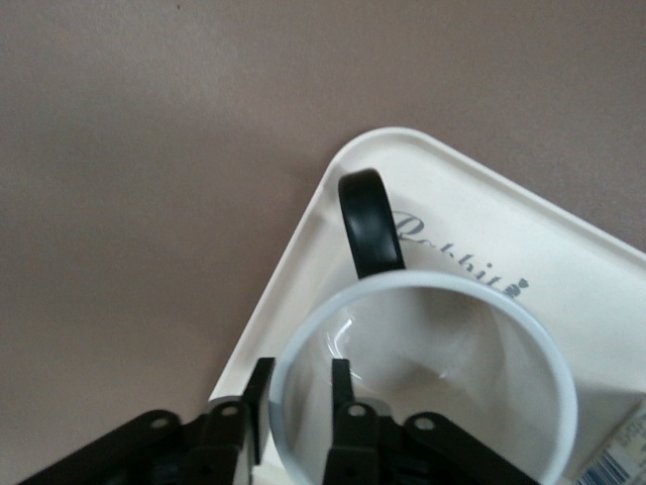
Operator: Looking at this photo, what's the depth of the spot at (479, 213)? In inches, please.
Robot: Approximately 7.5 in.
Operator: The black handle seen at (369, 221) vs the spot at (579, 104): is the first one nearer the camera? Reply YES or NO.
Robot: YES.
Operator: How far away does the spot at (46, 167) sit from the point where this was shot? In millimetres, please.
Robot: Approximately 209 mm.
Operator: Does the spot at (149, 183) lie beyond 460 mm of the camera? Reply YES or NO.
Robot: NO.
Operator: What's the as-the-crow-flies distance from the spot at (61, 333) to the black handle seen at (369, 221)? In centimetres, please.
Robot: Approximately 20.7 cm.
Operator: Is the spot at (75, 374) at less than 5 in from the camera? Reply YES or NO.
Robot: NO.
